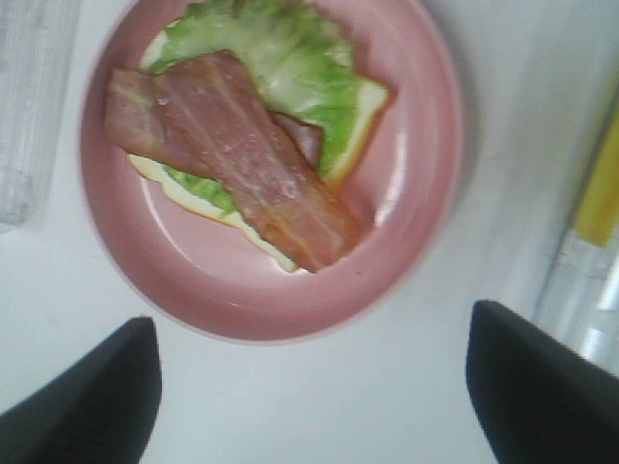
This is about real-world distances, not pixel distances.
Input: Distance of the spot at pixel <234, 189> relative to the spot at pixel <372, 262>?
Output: approx. 83 mm
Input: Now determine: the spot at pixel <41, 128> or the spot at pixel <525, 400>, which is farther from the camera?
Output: the spot at pixel <41, 128>
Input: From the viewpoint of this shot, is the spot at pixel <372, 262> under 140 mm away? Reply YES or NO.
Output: NO
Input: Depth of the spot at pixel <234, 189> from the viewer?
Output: approx. 270 mm
